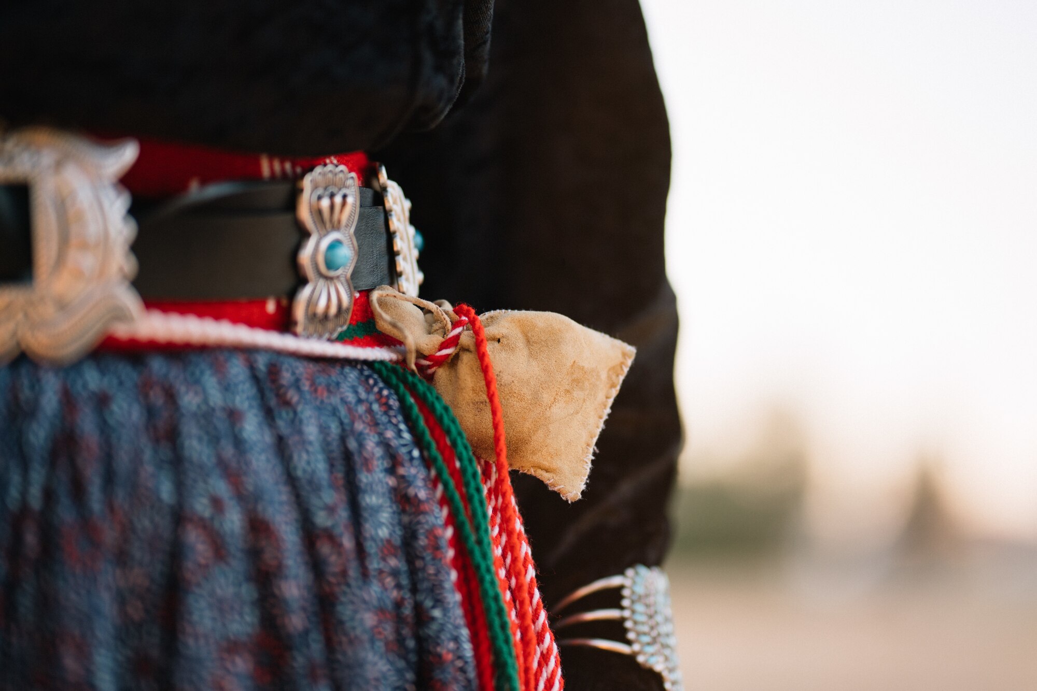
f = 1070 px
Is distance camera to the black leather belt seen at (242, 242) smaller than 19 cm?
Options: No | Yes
No
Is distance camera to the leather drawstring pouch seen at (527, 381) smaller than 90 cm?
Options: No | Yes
Yes
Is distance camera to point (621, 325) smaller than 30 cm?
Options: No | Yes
No
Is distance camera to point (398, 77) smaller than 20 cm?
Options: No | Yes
No
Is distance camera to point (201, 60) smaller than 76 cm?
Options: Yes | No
Yes
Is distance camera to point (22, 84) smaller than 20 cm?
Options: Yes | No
No
